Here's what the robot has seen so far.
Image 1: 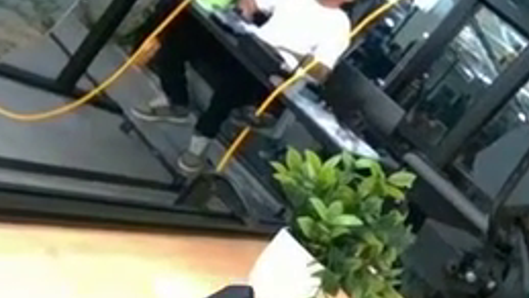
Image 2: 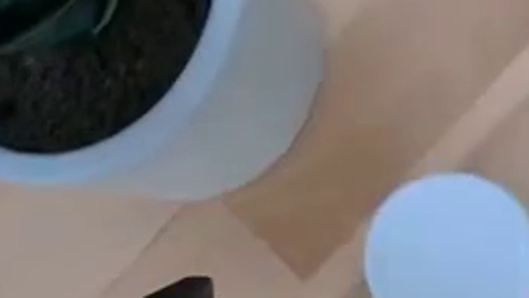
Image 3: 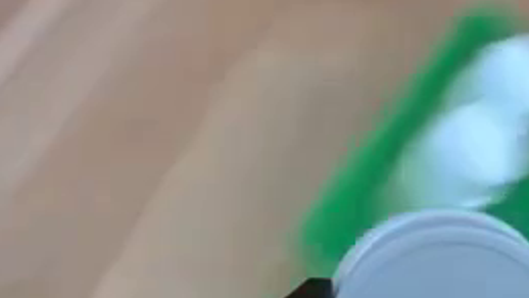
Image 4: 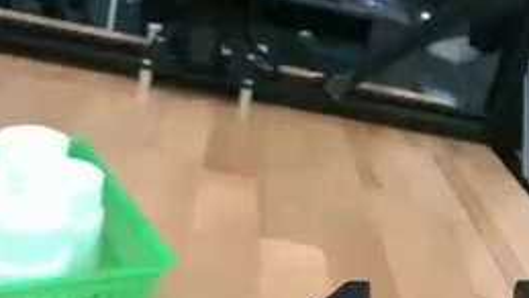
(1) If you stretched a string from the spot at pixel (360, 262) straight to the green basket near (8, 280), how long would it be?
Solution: 0.24 m
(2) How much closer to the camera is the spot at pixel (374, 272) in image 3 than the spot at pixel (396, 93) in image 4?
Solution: 0.72 m
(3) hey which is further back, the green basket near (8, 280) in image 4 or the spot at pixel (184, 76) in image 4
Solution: the spot at pixel (184, 76) in image 4
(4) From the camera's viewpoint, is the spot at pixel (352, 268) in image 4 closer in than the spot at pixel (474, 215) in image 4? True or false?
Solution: true
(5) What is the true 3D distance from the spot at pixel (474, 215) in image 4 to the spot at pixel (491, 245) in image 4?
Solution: 0.06 m
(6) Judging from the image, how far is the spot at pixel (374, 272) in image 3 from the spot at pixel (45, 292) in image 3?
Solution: 0.21 m
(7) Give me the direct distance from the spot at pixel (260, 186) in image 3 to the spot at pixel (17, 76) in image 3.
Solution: 0.11 m
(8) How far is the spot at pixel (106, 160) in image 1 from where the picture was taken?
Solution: 3.23 m
